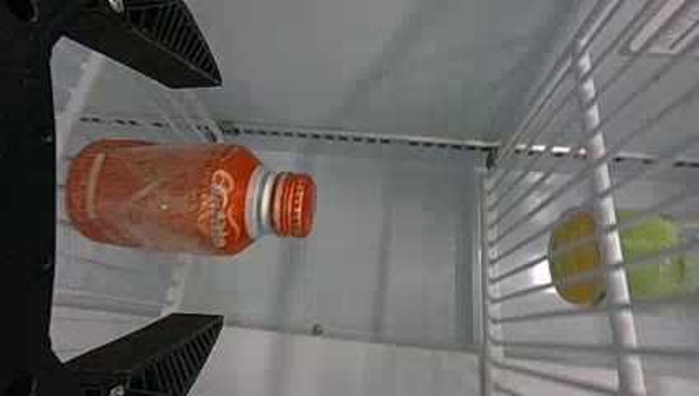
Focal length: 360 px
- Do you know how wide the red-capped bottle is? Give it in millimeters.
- 58 mm.
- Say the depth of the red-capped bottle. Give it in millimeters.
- 181 mm.
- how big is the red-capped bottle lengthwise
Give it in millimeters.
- 130 mm.
